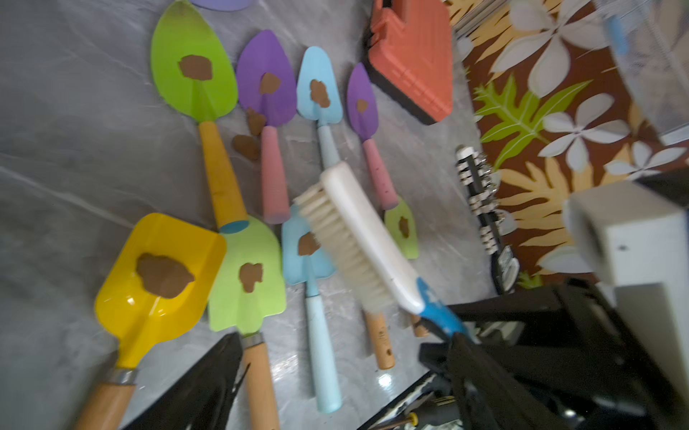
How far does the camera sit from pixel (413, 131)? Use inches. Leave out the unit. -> 18.0
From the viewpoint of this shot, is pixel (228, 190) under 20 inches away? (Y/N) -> Y
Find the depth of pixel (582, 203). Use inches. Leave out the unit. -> 4.0
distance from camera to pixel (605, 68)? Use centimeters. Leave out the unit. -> 50.5
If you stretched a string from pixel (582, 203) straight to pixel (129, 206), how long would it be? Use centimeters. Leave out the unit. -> 29.0
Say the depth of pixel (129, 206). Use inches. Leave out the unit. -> 7.7
